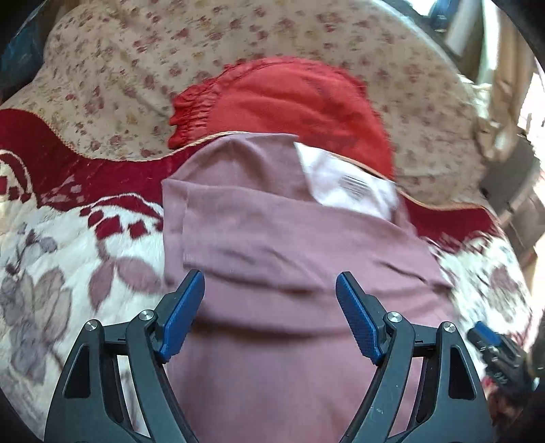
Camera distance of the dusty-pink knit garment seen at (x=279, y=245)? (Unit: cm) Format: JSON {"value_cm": 19.1}
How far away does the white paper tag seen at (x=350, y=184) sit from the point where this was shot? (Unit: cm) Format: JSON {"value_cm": 25.9}
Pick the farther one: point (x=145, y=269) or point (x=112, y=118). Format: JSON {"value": "point (x=112, y=118)"}
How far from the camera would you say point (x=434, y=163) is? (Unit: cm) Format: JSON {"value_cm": 46.1}
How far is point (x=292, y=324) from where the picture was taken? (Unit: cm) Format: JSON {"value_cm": 15.6}
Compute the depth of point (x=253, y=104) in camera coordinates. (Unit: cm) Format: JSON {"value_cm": 25.5}
